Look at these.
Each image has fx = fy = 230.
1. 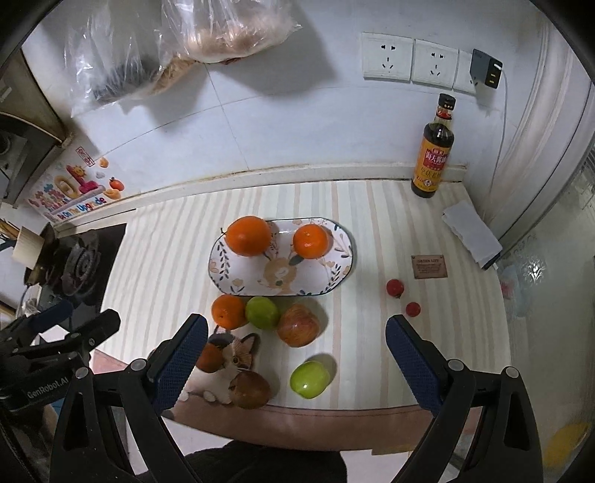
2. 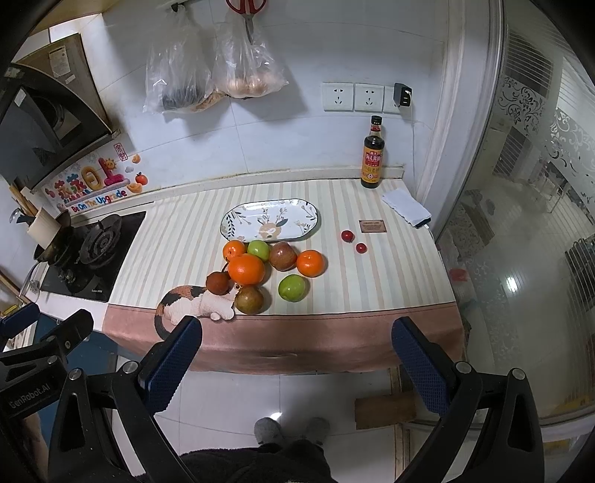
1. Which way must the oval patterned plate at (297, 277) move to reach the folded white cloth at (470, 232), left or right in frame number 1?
right
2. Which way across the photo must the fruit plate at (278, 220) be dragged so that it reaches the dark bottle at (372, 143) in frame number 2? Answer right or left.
right
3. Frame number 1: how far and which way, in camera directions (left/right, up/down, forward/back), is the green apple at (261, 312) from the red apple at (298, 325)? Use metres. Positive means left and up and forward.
[0.059, 0.011, 0.028]
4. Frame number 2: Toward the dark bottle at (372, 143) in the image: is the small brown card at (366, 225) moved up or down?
up
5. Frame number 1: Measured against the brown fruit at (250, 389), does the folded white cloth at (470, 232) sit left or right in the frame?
right
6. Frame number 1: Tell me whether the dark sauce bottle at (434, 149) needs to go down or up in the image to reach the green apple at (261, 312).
down
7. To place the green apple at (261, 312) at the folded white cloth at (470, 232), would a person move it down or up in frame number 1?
up
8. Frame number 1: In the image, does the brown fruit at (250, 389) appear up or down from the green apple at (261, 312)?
down
